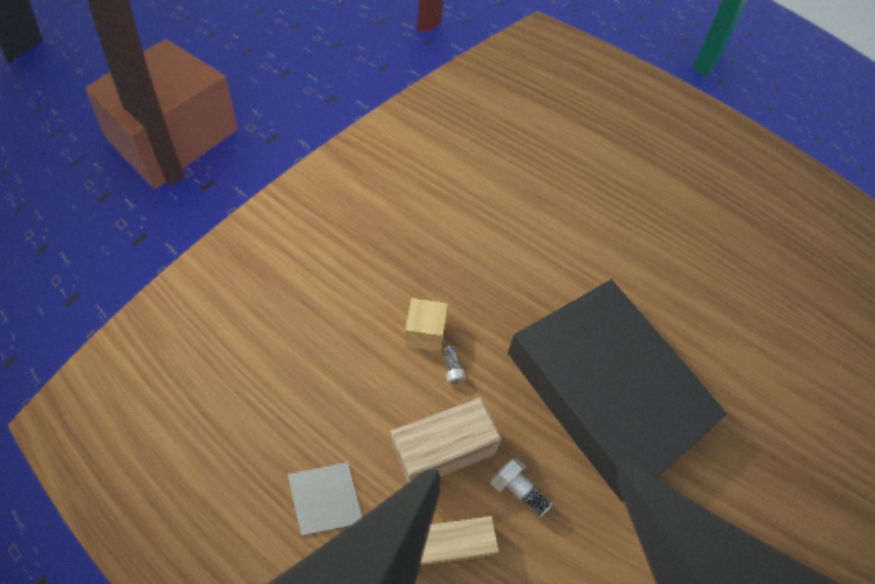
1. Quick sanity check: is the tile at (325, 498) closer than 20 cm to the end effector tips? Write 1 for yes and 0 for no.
0
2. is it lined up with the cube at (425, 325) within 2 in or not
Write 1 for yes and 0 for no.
0
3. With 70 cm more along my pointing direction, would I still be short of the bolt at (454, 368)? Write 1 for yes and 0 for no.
0
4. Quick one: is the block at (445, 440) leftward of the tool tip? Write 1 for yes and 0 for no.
1
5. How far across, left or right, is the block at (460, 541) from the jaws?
left 1.6 in
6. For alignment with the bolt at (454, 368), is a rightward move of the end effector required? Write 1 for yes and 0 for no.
0
